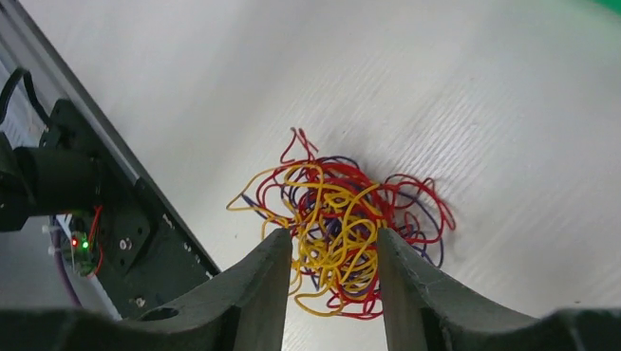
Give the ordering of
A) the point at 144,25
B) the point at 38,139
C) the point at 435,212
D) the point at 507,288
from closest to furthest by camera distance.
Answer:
the point at 507,288 < the point at 435,212 < the point at 144,25 < the point at 38,139

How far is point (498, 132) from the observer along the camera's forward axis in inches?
8.63

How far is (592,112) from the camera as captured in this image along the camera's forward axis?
7.68 inches

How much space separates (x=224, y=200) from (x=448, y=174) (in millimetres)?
178

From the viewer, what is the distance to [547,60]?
0.677ft

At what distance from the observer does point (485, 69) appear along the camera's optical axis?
0.223 m

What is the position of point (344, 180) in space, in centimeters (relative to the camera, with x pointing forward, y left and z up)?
(23.7, -2.0, -0.3)

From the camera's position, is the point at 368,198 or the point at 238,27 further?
the point at 238,27

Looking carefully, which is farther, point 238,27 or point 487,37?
point 238,27

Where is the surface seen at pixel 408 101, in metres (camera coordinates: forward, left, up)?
(0.247, -0.060, 0.045)

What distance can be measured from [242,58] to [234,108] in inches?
1.52

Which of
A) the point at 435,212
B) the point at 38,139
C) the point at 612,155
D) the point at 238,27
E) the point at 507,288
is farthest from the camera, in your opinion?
the point at 38,139

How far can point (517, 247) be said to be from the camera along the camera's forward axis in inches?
8.35

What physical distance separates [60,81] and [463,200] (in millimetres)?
441

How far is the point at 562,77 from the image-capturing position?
203 millimetres

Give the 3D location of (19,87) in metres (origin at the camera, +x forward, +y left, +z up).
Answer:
(0.500, 0.338, 0.102)

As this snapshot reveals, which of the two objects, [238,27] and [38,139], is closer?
[238,27]

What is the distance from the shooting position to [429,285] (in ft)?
0.290

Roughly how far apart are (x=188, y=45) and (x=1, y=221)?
0.201 meters

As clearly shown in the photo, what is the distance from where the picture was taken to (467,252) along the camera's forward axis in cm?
22.7

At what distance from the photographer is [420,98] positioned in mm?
244

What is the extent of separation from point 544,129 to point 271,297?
0.179 m

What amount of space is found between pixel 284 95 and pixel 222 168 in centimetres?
7.9
